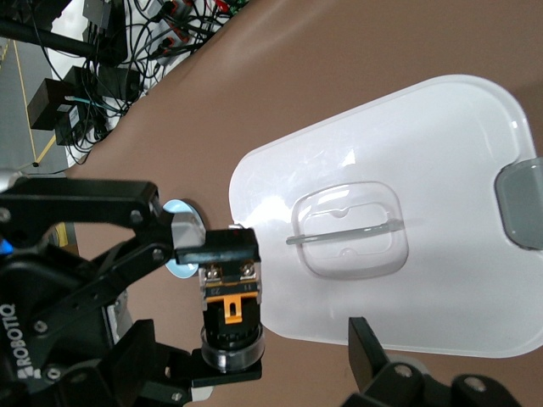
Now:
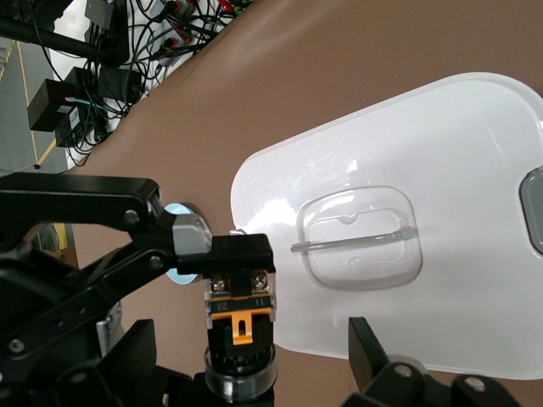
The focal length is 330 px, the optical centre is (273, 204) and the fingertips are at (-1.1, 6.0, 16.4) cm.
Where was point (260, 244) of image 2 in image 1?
[246, 237]
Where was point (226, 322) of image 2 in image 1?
[219, 304]
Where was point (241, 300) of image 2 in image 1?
[232, 285]
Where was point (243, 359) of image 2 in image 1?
[234, 335]
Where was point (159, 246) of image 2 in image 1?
[160, 241]
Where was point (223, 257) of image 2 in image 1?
[215, 249]
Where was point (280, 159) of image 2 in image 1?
[275, 157]
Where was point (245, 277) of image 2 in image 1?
[235, 266]
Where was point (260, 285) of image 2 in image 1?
[248, 272]
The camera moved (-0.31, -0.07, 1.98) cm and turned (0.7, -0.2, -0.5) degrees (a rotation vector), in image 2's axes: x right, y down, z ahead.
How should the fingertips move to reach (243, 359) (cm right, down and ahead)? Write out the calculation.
In image 1: (234, 335)
Lens distortion: small
Corrected for the turn = (234, 335) rotated by (-0.7, 0.2, 0.5) degrees = (234, 339)
Disparity in y = 339 - 359 = -20 px
Pixels from centre = 339 - 204 = 135 px
Depth = (focal length * move down - pixels from centre * move ahead) / disparity = (330 * (-0.07) - 135 * 1.98) / (-20) = (-23.1 - 267.3) / (-20) = -290.4 / (-20) = 14.5 cm
Right of the camera = (x - centre x) * depth / focal length = (243 - 273) * 14.5 / 330 = -1.3 cm
Down from the camera = (y - centre y) * depth / focal length = (359 - 204) * 14.5 / 330 = 6.8 cm
Offset = (right, down, depth) - fingertips = (-1.3, 6.8, 14.5) - (-1.1, 6.0, 16.4) = (-0.2, 0.8, -1.9) cm
Between the fingers? yes
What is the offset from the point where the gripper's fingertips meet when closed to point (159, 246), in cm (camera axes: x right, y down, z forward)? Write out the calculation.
In image 1: (160, 241)
Lens distortion: small
Corrected for the turn = (160, 241) rotated by (-0.7, 0.2, 0.5) degrees = (161, 244)
Disparity in x = 161 - 159 = 2 px, too small to triangulate
Depth ≈ 14.4 cm
Right of the camera = (x - centre x) * depth / focal length = (159 - 273) * 14.4 / 330 = -5.0 cm
Down from the camera = (y - centre y) * depth / focal length = (246 - 204) * 14.4 / 330 = 1.8 cm
Offset = (right, down, depth) - fingertips = (-5.0, 1.8, 14.4) - (-1.1, 6.0, 16.4) = (-3.9, -4.2, -2.0) cm
Between the fingers? no
